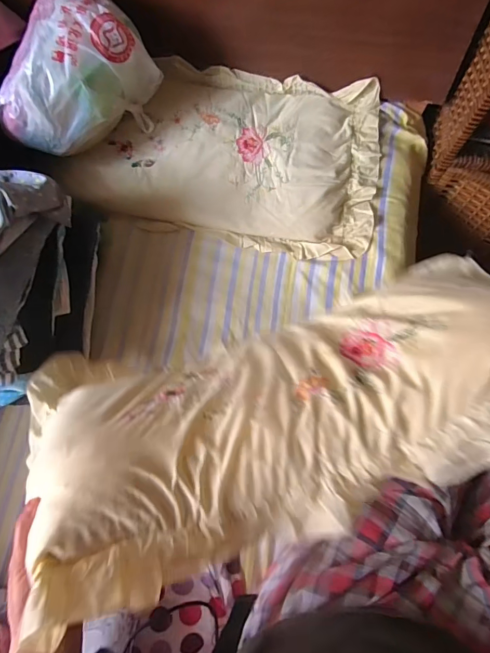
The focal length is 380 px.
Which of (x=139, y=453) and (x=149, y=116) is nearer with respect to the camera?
(x=139, y=453)

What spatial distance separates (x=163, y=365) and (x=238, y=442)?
1.040ft

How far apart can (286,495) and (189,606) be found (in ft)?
1.035

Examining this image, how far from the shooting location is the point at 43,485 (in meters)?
0.363

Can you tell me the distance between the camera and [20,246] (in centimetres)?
53.4

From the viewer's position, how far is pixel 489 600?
48.9 cm

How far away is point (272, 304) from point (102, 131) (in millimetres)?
441

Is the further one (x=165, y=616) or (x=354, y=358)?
(x=165, y=616)

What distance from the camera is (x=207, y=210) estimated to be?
731 millimetres

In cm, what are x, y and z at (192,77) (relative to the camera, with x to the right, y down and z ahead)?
(-10.6, -50.1, 74.6)

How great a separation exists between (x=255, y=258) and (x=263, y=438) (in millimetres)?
405

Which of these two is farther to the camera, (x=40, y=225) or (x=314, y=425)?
(x=40, y=225)

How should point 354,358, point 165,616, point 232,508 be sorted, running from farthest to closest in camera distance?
point 165,616
point 354,358
point 232,508

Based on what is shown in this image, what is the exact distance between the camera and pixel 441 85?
71.9 centimetres

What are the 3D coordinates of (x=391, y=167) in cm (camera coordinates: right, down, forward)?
(28.5, -31.1, 74.2)

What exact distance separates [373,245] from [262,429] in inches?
18.44

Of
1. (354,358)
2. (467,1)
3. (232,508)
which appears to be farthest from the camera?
(467,1)

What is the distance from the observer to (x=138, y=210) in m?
0.735

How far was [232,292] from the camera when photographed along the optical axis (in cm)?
70.6

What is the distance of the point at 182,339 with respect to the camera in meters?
0.686

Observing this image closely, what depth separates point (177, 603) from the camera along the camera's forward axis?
1.807ft

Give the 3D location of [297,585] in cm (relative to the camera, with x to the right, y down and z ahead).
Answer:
(6.7, 33.2, 49.7)

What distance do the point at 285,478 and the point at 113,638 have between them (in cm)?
33.2
